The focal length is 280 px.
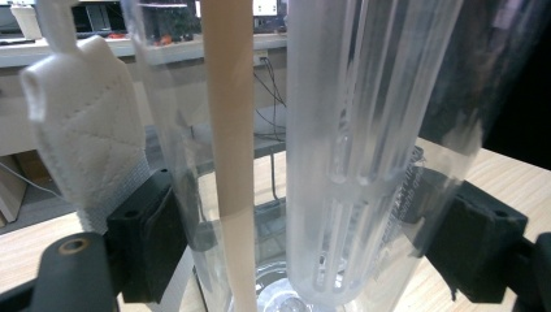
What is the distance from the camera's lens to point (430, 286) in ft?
0.803

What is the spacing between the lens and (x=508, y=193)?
0.355 m

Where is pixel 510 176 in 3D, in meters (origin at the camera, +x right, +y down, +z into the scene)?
(0.328, 0.029, 0.388)

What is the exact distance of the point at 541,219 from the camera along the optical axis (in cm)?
31.3

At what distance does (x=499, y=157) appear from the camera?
0.433 metres

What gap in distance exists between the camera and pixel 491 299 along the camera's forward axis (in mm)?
72

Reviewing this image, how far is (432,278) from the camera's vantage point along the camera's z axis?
25.1 centimetres

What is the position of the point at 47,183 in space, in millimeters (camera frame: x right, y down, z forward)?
(-1261, 159, 1550)

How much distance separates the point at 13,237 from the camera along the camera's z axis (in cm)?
31.7

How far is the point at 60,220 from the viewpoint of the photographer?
339 mm

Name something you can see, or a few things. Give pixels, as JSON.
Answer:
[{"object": "ribbed clear inner tube", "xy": [364, 130]}, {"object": "beige strip", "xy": [229, 130]}, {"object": "clear wall", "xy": [176, 98]}]
